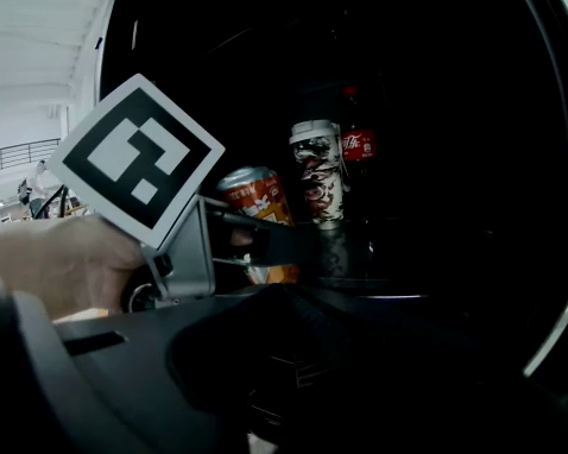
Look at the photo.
the camera and the can less than 300 millimetres apart? Return a boolean. Write "None" for anything that's not in the picture. true
